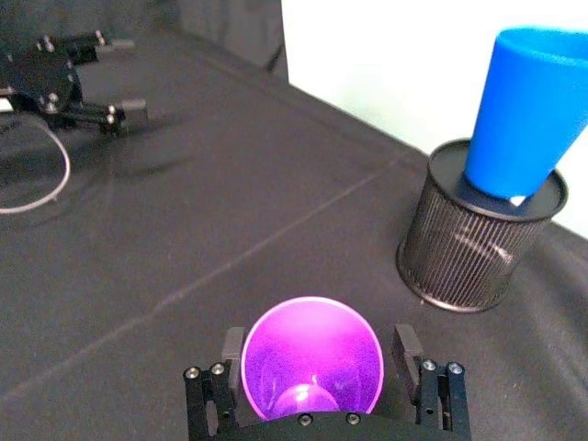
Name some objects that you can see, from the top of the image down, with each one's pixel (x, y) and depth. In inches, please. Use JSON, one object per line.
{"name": "blue cup", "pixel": [534, 105], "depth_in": 6.9}
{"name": "black mesh pen holder", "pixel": [463, 245], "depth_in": 9.1}
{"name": "purple cup", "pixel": [304, 354], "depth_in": 6.8}

